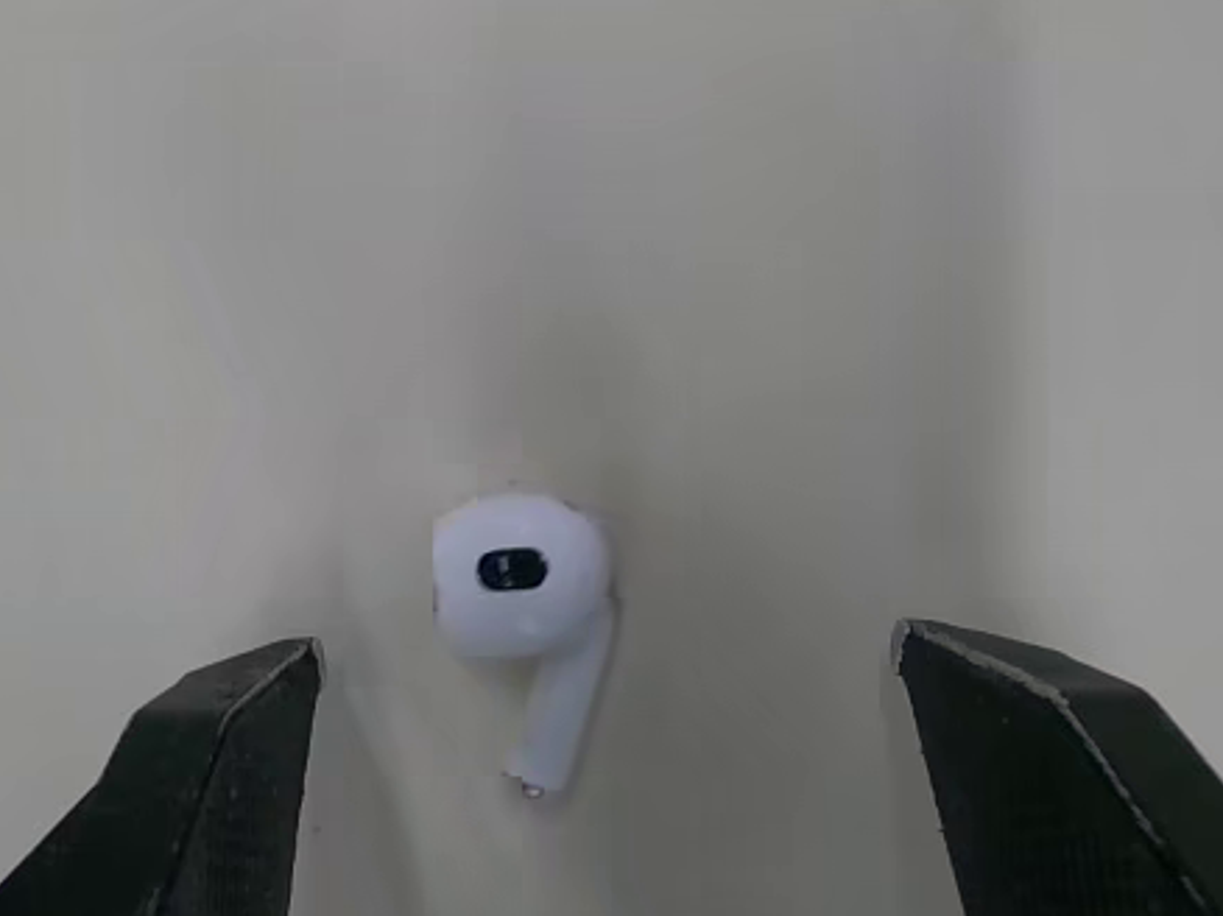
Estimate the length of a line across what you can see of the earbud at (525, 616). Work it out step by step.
Physical size ≈ 3.1 cm
Endpoints: (517, 494), (537, 798)
Size in the image = √((537 - 517)² + (798 - 494)²) = 305 px
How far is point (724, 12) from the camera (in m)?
0.094
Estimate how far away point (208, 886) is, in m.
0.070
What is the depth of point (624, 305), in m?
0.100
